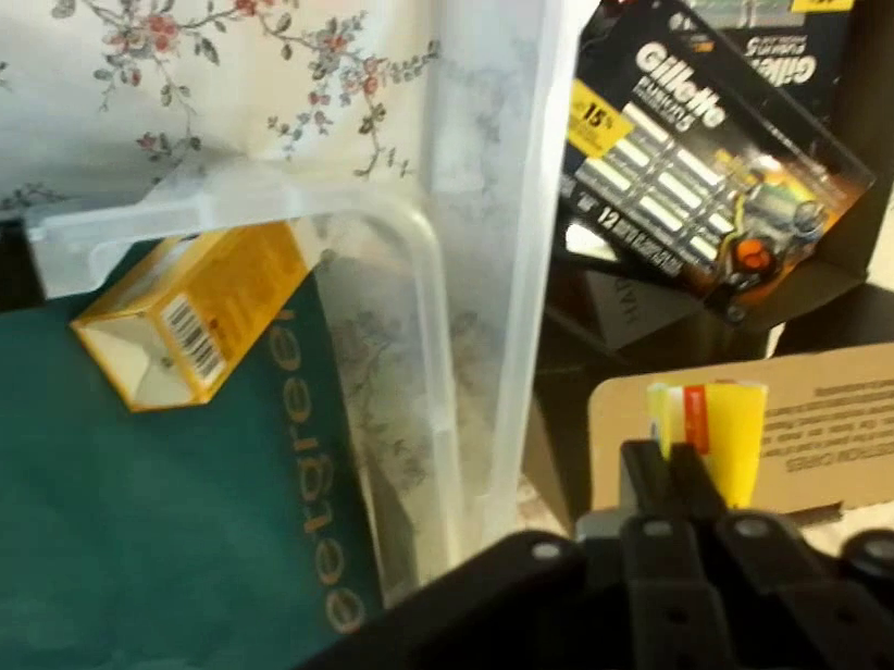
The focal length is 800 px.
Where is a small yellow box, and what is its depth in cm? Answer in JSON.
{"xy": [171, 327], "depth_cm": 33.3}
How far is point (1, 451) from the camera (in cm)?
31.9
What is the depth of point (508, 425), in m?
0.340
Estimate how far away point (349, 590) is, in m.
0.468
